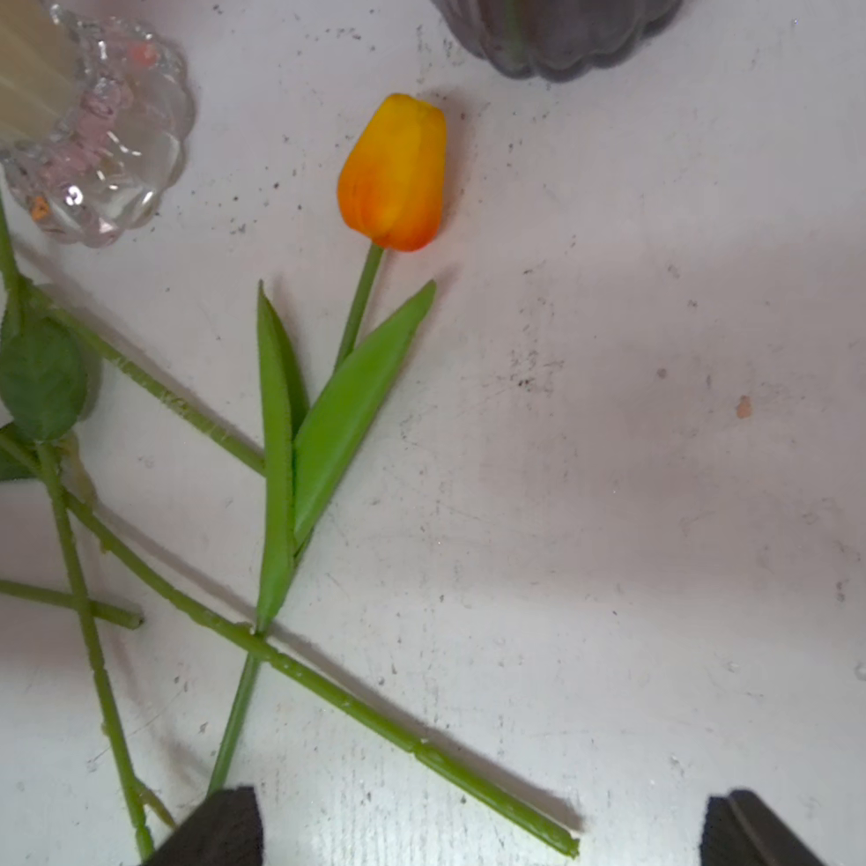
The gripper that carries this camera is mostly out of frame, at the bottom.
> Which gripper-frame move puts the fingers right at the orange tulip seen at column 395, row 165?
3 cm left, 9 cm up and 15 cm forward in the gripper frame.
